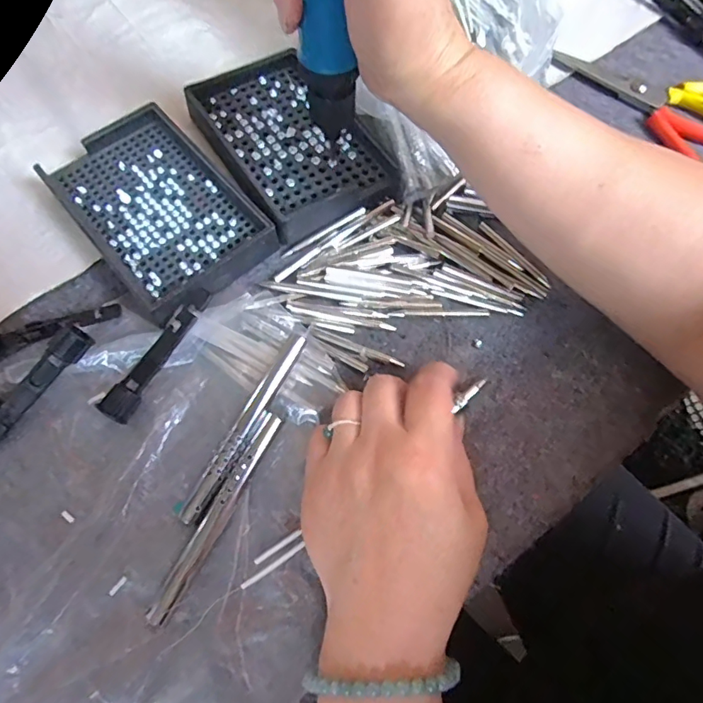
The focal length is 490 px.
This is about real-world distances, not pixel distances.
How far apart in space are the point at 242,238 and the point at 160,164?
0.082m

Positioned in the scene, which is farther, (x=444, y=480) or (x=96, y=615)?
(x=96, y=615)

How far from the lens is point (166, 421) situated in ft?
0.875

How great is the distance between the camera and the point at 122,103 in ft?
1.162

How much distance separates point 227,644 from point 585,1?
571mm

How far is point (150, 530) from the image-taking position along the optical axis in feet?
0.813

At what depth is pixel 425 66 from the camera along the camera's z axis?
0.684 feet

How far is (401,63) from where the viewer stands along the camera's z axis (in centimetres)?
20.4

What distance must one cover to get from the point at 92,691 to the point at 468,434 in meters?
0.215

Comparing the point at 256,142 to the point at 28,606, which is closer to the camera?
the point at 28,606

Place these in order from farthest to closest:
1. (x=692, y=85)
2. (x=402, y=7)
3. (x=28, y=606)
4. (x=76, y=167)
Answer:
1. (x=692, y=85)
2. (x=76, y=167)
3. (x=28, y=606)
4. (x=402, y=7)

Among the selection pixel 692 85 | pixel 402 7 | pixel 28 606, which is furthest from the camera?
pixel 692 85

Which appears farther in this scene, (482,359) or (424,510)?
(482,359)

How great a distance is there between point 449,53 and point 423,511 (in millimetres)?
197

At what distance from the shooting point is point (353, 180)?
0.318m

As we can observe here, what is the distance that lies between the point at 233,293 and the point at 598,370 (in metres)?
0.223

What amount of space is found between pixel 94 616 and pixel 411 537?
6.18 inches

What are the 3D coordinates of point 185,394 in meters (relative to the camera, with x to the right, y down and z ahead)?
(-0.093, 0.024, 0.272)

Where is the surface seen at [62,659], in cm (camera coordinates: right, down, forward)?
(-13.2, 14.0, 22.1)

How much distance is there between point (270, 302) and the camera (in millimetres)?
293

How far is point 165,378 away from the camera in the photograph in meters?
0.274

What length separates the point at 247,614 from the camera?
23.2 centimetres

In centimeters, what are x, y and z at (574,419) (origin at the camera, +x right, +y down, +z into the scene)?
(12.7, 3.9, 27.7)
